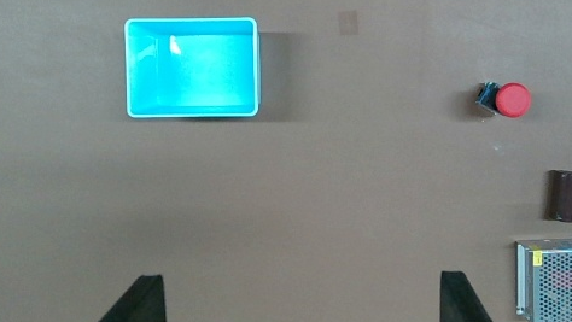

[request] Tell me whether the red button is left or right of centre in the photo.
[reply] right
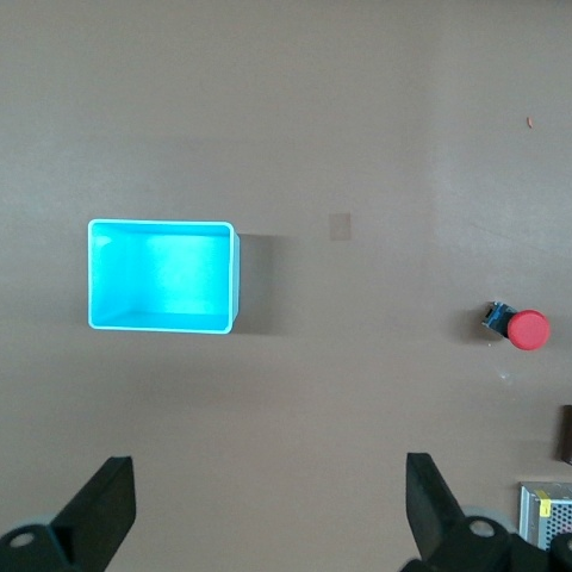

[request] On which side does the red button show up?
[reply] right
